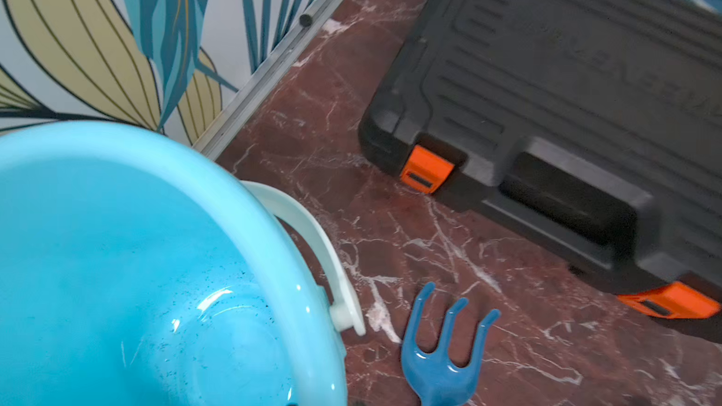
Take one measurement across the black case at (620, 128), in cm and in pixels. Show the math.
Actual size ≈ 26.7 cm
Opposite edges: (553, 251), (688, 4)
Apparent size = √((688 − 553)² + (251 − 4)²) = 281 px
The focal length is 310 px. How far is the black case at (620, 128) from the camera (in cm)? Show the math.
Distance = focal length × actual size ÷ apparent size = 310 × 26.7 ÷ 281 = 29.5 cm
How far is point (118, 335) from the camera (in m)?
0.151
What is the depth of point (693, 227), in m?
0.243
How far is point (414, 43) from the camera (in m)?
0.283
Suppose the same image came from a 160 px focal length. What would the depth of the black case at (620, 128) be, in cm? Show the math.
Distance = focal length × actual size ÷ apparent size = 160 × 26.7 ÷ 281 = 15.2 cm
